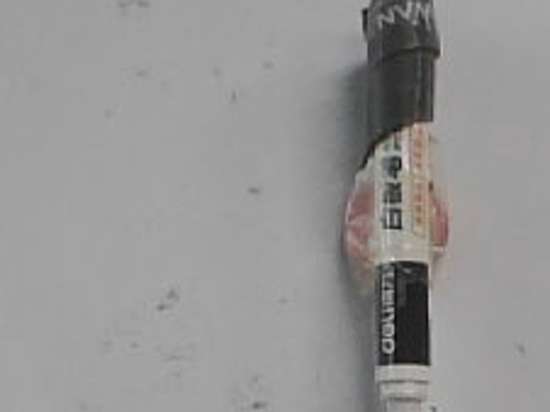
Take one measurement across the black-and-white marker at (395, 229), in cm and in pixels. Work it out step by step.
Physical span ≈ 1.6 cm
Endpoints: (374, 230), (435, 229)
Span in the image = √((435 − 374)² + (230 − 229)²) = 61 px
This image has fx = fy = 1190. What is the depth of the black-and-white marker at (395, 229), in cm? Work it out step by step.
Distance = focal length × physical span ÷ span in the image = 1190 × 1.6 ÷ 61 = 31.2 cm
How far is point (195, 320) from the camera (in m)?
0.339
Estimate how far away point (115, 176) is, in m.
0.348
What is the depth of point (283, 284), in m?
0.341
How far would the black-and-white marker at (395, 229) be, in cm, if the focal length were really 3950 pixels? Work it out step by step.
Distance = focal length × physical span ÷ span in the image = 3950 × 1.6 ÷ 61 = 103.6 cm
